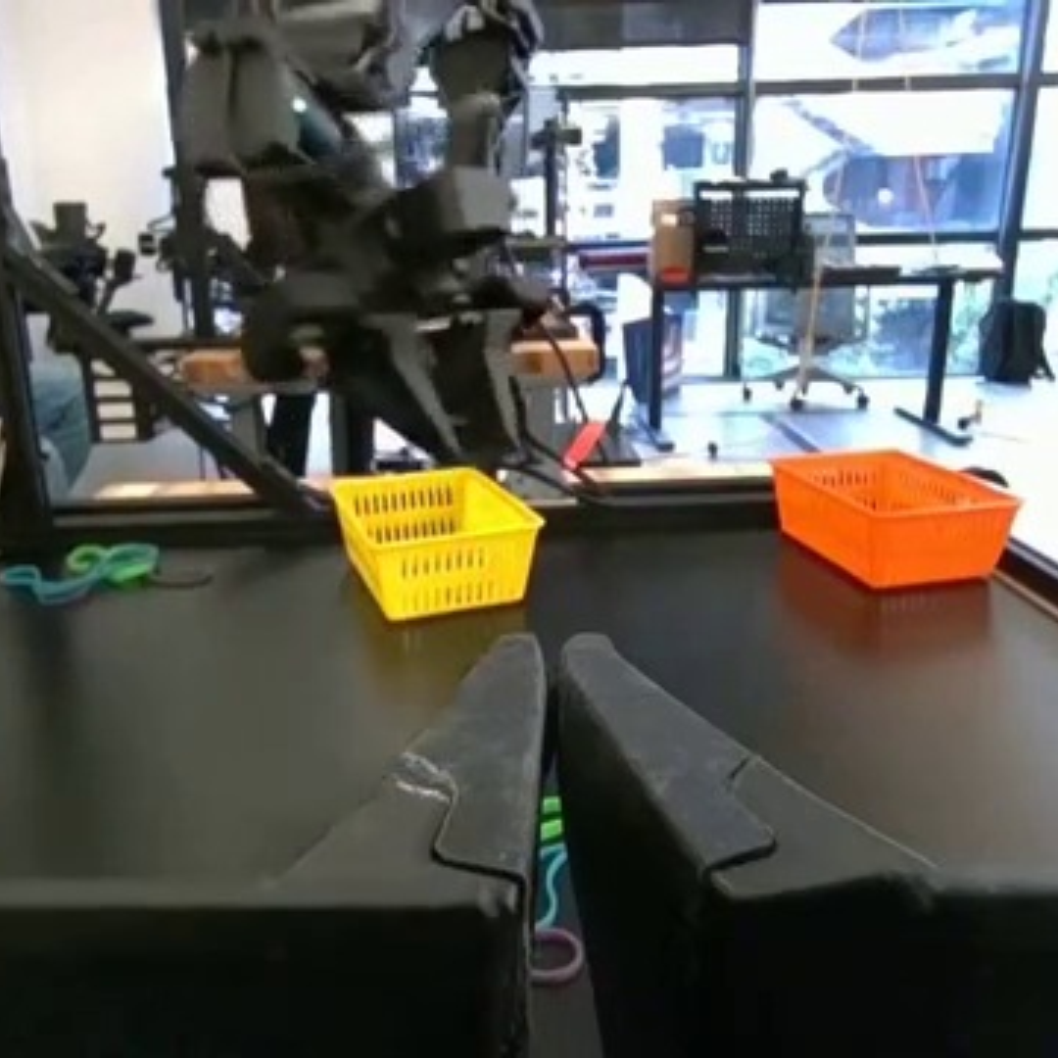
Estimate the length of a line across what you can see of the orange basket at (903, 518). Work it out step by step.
Physical size ≈ 15.7 cm
Edge pixels: (780, 518), (1012, 518)
Size in the image = 1012 − 780 = 232 px
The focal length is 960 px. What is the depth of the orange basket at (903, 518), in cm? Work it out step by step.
Depth = focal length × physical size / size in the image = 960 × 15.7 / 232 = 65.0 cm
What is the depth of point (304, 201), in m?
0.50
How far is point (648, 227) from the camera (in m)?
3.46
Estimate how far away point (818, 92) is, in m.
3.57
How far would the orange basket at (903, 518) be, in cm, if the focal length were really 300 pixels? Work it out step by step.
Depth = focal length × physical size / size in the image = 300 × 15.7 / 232 = 20.3 cm
